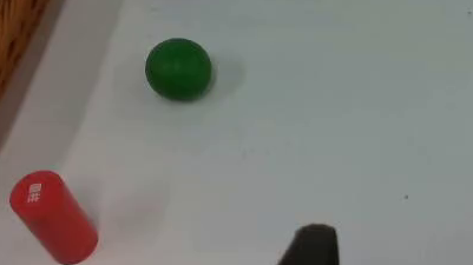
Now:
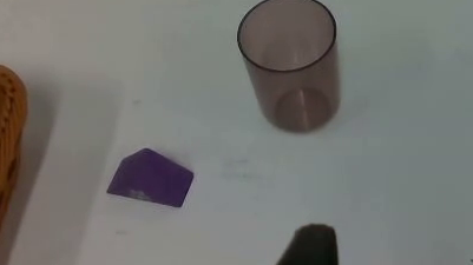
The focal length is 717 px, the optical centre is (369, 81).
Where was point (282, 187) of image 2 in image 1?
out of view
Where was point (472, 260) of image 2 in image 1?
[470, 13]
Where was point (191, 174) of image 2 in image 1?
out of view
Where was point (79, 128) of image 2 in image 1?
out of view
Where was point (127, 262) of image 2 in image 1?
[160, 28]
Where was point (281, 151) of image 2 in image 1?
out of view
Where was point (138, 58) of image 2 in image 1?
out of view
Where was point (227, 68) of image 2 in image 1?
out of view
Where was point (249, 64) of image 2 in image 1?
out of view
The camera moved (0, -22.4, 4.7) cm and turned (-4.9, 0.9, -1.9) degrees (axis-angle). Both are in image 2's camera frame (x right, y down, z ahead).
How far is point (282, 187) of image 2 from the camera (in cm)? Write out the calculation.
Match in image 1: out of view, so can't triangulate
Depth ≈ 54.4 cm
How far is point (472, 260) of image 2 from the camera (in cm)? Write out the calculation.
Match in image 1: (470, 13)
Lens distortion: small
With the camera's turn undone = (470, 13) rotated by (4.9, -0.9, 1.9) degrees = (463, -46)
Disparity in y = -46 - 260 = -306 px
Pixels from centre = -46 - 81 = -127 px
Depth = (focal length · move down - pixels from centre · move ahead) / disparity = (717 · (-22.4) - (-127) · 4.7) / (-306) = (-16060.8 - (-596.9)) / (-306) = -15463.9 / (-306) = 50.5 cm
